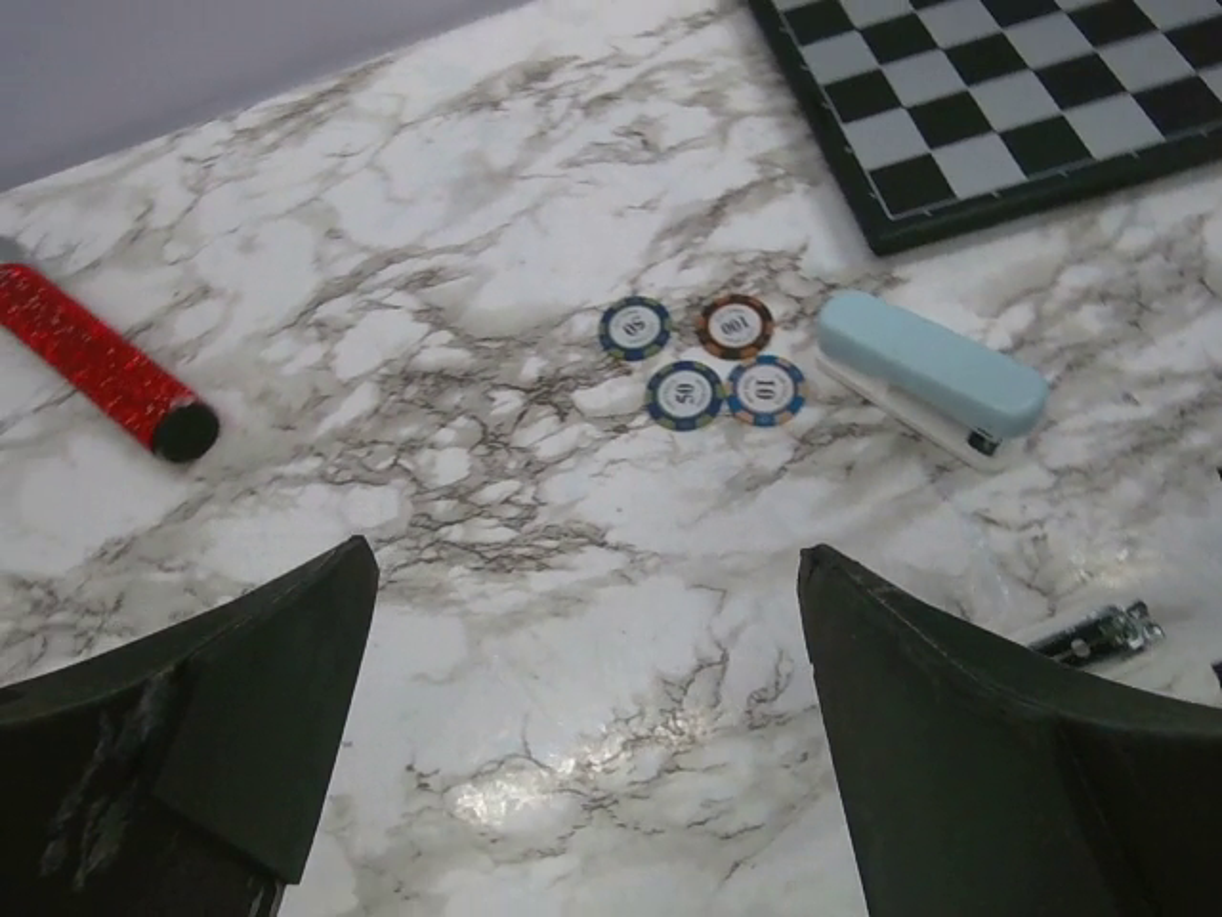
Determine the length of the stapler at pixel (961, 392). I make the stapler at pixel (961, 392) about 10.0cm.
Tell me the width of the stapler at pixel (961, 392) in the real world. Maybe 4.8cm.
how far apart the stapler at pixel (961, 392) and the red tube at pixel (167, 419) About 38.6cm, straight-line.
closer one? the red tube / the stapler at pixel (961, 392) Looks like the stapler.
